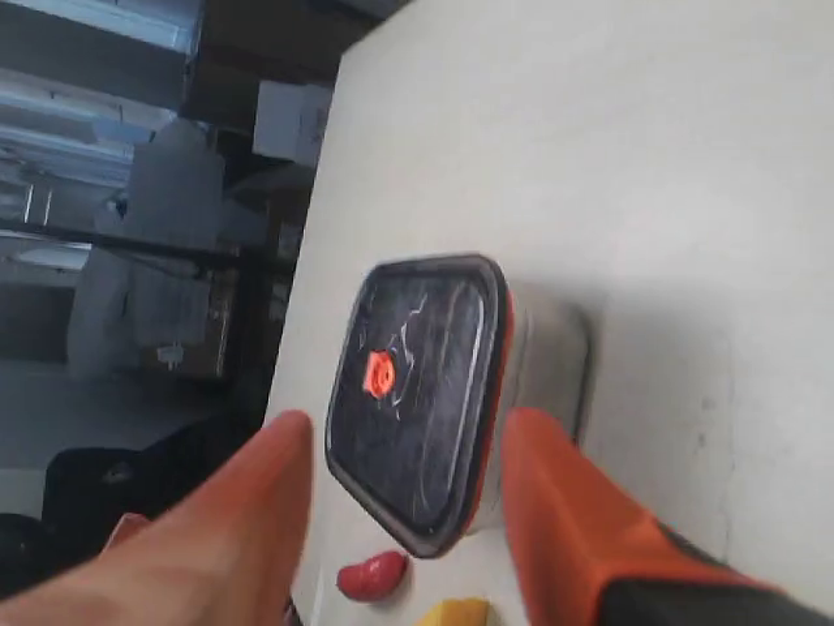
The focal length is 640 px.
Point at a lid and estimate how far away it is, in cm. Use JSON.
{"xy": [430, 325], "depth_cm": 37.1}
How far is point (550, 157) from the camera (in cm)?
43.7
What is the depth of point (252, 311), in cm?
226.1
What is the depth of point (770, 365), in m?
0.256
